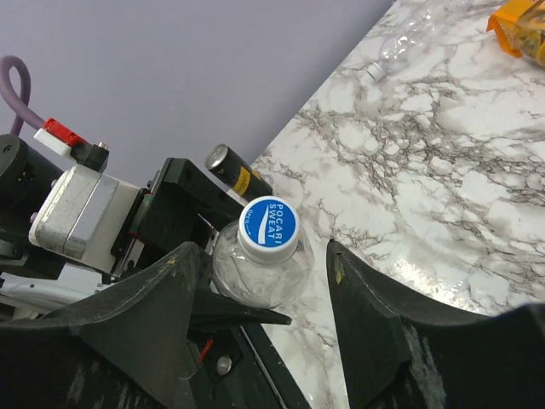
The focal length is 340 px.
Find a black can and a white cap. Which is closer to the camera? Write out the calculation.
Black can: at (227, 166), depth ≈ 58.9 cm
White cap: at (267, 236), depth ≈ 15.7 cm
Compare the depths: 15.7 < 58.9
Closer to the camera: white cap
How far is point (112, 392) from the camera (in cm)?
7.1
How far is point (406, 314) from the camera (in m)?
0.07
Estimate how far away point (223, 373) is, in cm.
52.9
